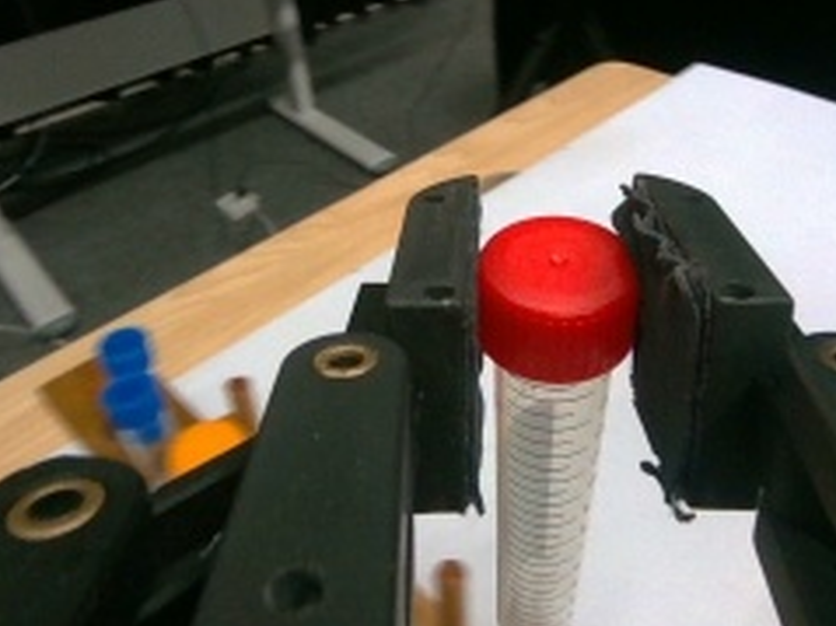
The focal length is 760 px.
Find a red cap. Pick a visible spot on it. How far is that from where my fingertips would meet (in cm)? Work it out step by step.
Where the fingertips would meet: at (547, 268), depth ≈ 11.4 cm
Red cap: at (557, 278), depth ≈ 8.6 cm
Ahead = object depth - fingertip depth = 8.6 - 11.4 = -2.8 cm
Right of the fingertips ≈ -0.1 cm
Down from the fingertips ≈ -0.1 cm
Distance = sqrt(ahead^2 + right^2 + down^2) = sqrt((-2.8)^2 + (-0.1)^2 + (-0.1)^2) = 2.8 cm
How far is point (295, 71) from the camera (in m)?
1.859
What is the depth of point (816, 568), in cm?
6.7
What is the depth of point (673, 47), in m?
1.349
